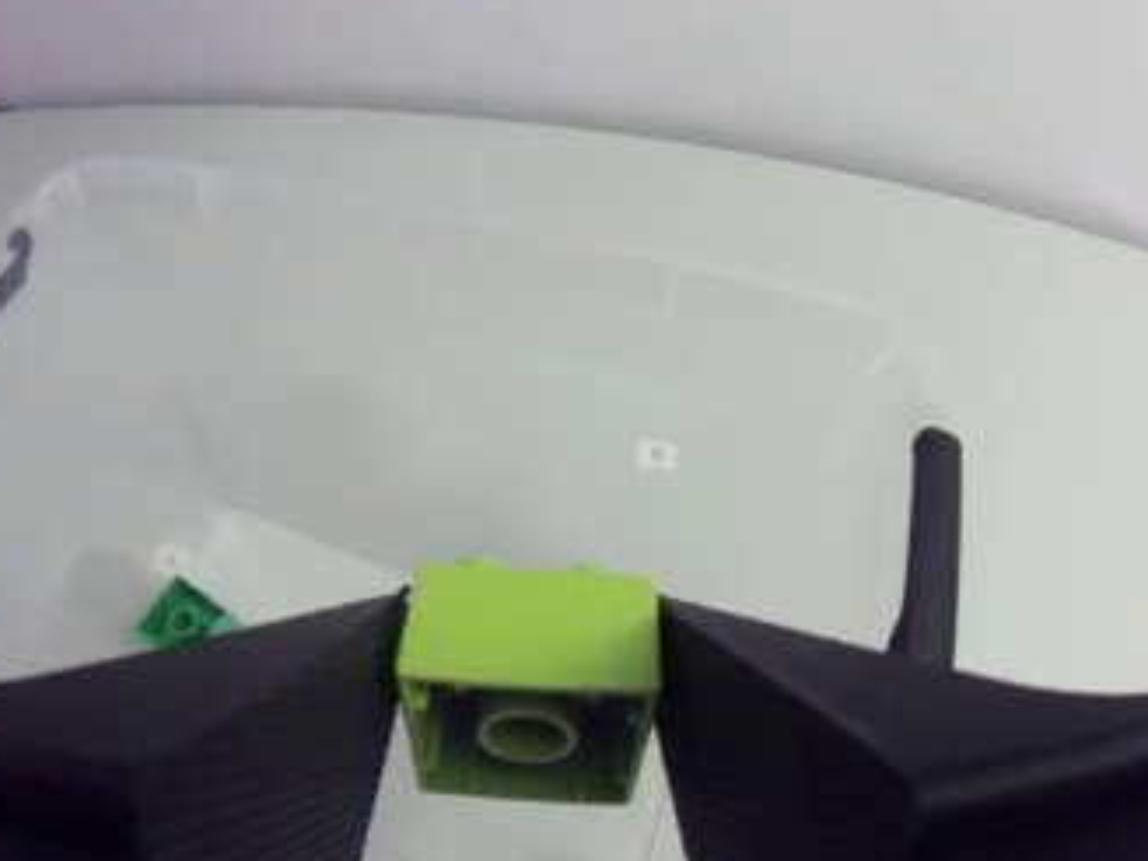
How wide must the gripper open to fit around the lime-green brick @ (530,691)?
around 1.5 inches
